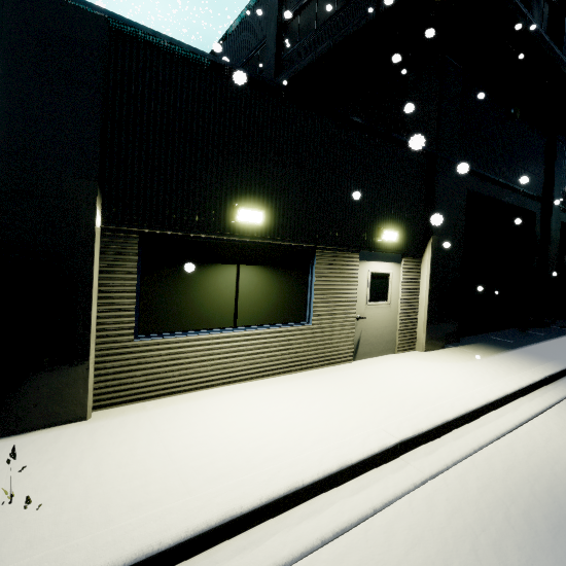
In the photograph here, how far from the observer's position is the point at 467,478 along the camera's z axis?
377cm

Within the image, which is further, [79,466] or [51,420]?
[51,420]

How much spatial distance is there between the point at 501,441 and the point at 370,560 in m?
2.99

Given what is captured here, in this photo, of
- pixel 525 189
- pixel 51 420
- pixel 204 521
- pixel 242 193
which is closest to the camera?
pixel 204 521

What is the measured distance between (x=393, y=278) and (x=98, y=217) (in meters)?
6.08

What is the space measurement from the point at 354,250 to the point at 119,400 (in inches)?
191

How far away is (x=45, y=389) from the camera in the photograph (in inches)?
156

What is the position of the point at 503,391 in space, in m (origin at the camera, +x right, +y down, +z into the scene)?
(3.85, 1.87, 5.66)

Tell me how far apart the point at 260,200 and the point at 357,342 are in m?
3.74

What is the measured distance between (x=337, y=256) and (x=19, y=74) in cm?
521

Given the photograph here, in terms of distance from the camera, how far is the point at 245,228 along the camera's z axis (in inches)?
212

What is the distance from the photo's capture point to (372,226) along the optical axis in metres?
7.03

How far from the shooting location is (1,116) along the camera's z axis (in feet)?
11.4

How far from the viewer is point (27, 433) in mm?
3894

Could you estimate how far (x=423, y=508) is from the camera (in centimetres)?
329

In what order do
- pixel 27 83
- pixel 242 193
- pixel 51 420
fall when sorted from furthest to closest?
pixel 242 193 → pixel 51 420 → pixel 27 83

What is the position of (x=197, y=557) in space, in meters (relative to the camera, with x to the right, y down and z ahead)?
(-0.64, 2.06, 2.63)

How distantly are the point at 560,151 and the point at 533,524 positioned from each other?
1469cm

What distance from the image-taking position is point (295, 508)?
3134 mm

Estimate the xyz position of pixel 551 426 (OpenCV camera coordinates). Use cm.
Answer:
(421, 224, 510)

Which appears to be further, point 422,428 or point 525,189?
point 525,189

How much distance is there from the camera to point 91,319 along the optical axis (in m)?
4.13

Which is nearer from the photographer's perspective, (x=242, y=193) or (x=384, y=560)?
(x=384, y=560)
